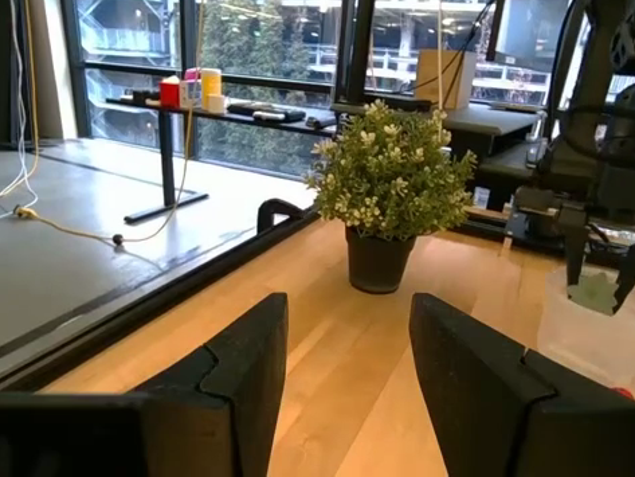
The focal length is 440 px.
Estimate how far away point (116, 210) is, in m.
3.053
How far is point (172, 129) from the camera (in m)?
2.925
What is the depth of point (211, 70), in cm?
238.4
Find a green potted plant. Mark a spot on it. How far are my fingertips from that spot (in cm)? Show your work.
Where the fingertips would meet: at (353, 315), depth ≈ 11.0 cm
Green potted plant: at (387, 180), depth ≈ 44.5 cm
Ahead = object depth - fingertip depth = 44.5 - 11.0 = 33.5 cm
Right of the fingertips ≈ 6.6 cm
Down from the fingertips ≈ -7.9 cm
Total distance = √(ahead² + right² + down²) = √(33.5² + 6.6² + (-7.9)²) = 35.0 cm
